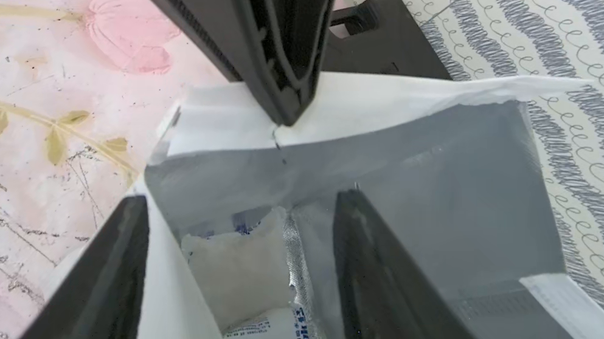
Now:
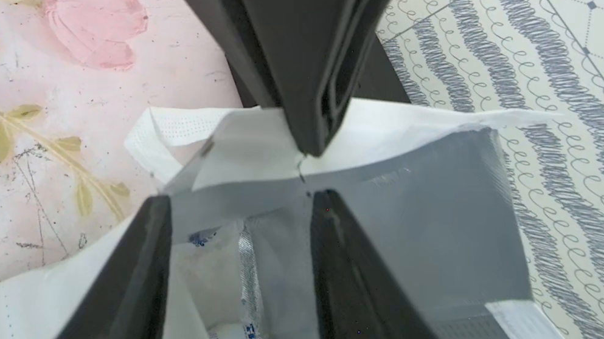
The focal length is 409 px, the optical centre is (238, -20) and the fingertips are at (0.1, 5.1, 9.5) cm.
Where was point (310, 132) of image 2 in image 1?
[271, 102]
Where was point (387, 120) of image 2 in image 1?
[370, 92]
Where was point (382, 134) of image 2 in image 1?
[367, 106]
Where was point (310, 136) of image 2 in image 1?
[273, 106]
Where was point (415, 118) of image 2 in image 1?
[402, 89]
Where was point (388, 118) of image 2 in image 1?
[370, 90]
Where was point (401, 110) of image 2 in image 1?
[384, 82]
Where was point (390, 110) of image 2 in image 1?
[372, 82]
